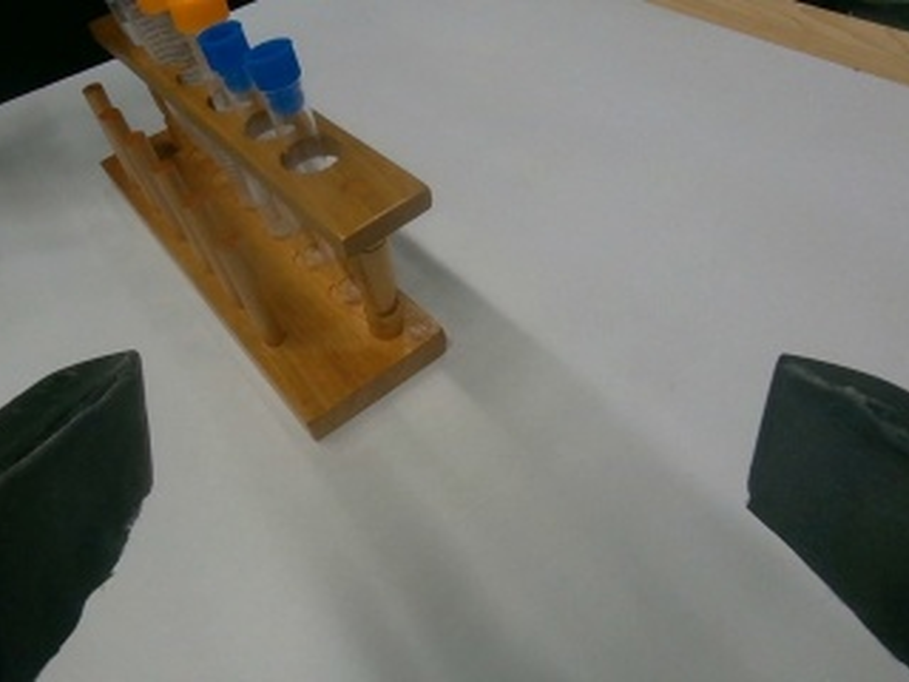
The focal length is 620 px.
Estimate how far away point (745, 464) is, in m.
0.214
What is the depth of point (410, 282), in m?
0.290
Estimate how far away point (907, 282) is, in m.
0.252
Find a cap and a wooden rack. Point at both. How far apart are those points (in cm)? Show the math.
Cap: pixel (271, 63), depth: about 19.1 cm
Wooden rack: pixel (333, 333), depth: about 25.7 cm
Difference in the image plane: about 8.4 cm
Depth difference = 25.7 - 19.1 = 6.6 cm
Total distance = sqrt(difference in the image plane^2 + depth difference^2) = sqrt(8.4^2 + 6.6^2) = 10.7 cm
